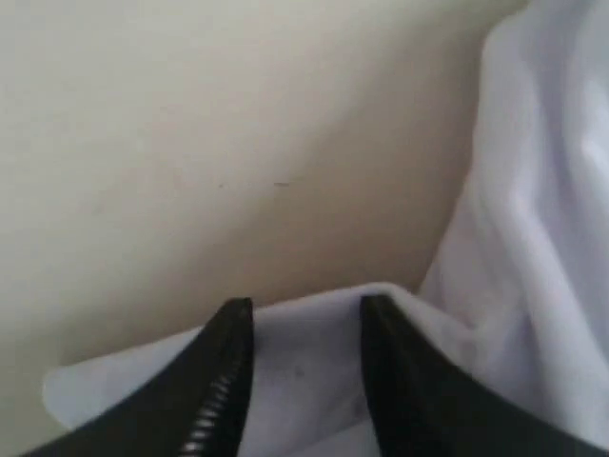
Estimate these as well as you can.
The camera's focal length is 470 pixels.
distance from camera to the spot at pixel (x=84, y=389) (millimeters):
125
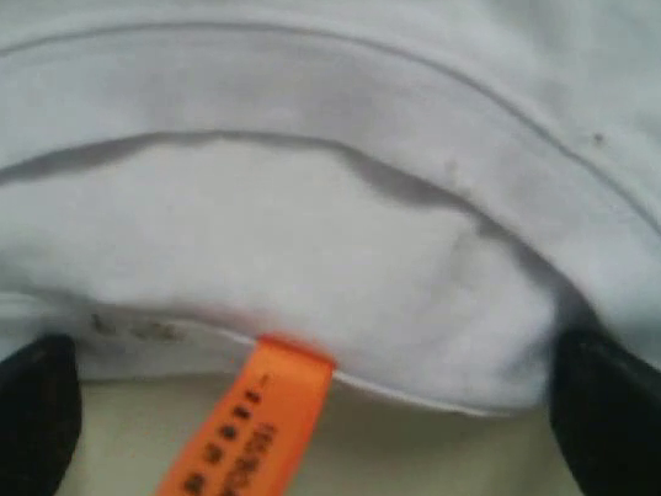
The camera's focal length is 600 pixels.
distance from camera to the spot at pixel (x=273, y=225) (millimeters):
108
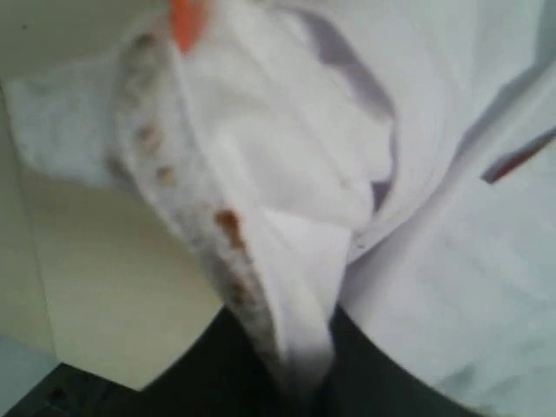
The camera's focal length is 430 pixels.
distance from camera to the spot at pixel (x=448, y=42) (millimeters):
195
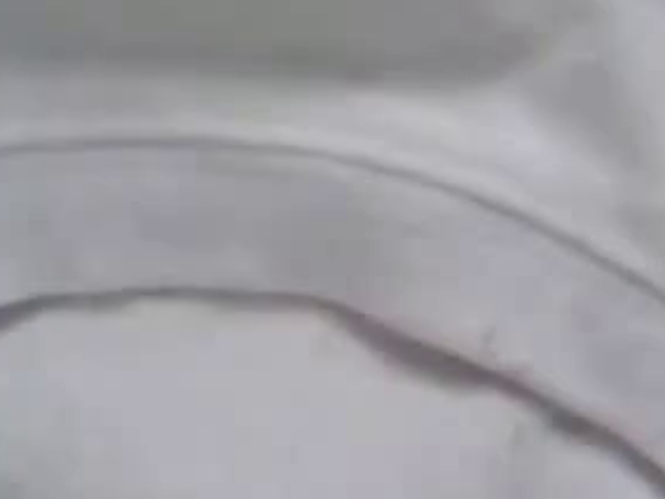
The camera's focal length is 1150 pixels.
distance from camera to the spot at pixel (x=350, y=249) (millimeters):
136
